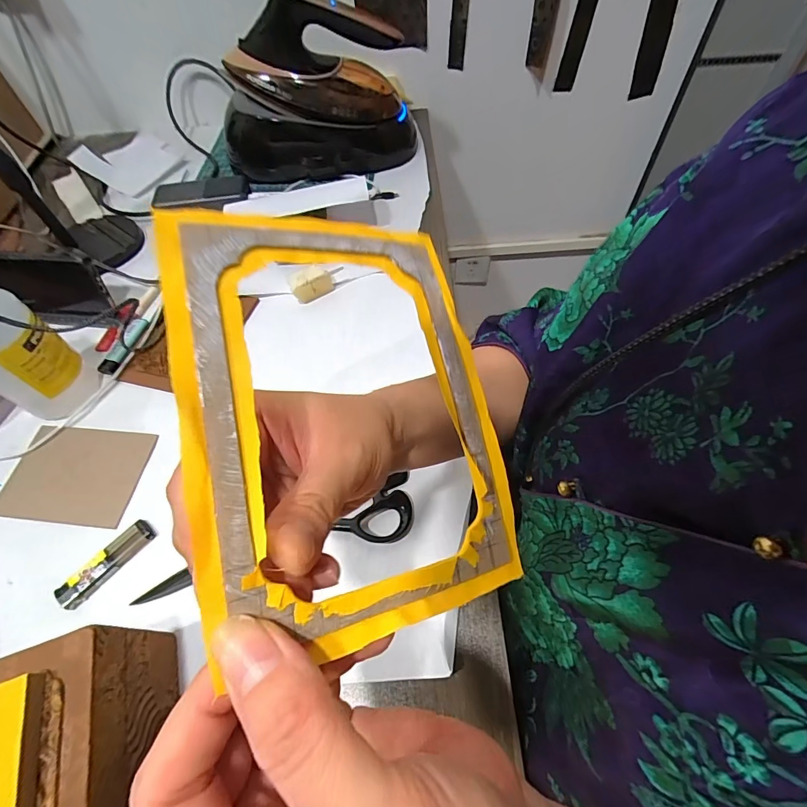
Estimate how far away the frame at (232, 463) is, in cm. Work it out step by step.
Edges: (323, 219), (323, 661)
Real span ≈ 15.6 cm
Span in the image = 661 - 219 = 442 px
Focal length ≈ 410 px
Distance from the camera = focal length * real span / span in the image = 410 * 15.6 / 442 = 14.5 cm
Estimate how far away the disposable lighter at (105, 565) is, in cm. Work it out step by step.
Edges: (60, 606), (151, 524)
Real span ≈ 10.7 cm
Span in the image = sqrt((151 - 60)^2 + (606 - 524)^2) = 122 px
Distance from the camera = focal length * real span / span in the image = 410 * 10.7 / 122 = 36.0 cm
